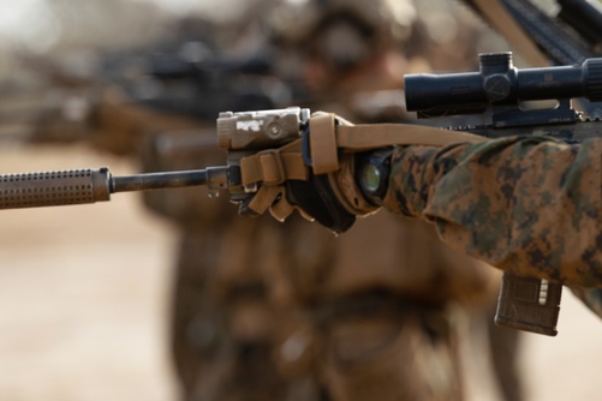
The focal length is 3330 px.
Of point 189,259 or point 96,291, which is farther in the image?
point 96,291

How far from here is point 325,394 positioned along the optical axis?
1344cm

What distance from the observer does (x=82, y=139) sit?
19222 mm

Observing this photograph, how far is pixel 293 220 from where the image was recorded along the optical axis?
14.5 m

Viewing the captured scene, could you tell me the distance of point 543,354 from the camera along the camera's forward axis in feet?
99.6

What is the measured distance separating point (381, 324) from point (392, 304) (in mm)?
179

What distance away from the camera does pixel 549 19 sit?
9.30m

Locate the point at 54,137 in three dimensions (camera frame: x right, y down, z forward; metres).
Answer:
(-1.41, -0.36, 19.05)

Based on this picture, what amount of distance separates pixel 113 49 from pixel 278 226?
16766 mm

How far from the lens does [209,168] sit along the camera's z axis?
22.3 feet

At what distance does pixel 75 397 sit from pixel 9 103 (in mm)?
11232

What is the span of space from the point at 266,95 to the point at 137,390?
11.7 metres

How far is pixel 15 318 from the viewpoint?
34877 millimetres

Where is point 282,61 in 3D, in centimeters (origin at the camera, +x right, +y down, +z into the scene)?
(-10, -74, 1774)

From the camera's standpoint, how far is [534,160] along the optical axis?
6.22 m

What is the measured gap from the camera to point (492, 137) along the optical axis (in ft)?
22.2

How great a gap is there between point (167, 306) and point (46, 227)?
2855cm

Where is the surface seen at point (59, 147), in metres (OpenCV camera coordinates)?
(-1.55, -0.34, 21.42)

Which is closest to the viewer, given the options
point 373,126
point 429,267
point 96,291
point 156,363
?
point 373,126

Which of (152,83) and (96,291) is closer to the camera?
(152,83)

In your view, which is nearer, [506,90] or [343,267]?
[506,90]

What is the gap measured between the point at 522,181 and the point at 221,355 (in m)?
10.8

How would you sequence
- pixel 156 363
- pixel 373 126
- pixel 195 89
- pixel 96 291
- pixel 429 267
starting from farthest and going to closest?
pixel 96 291
pixel 156 363
pixel 195 89
pixel 429 267
pixel 373 126
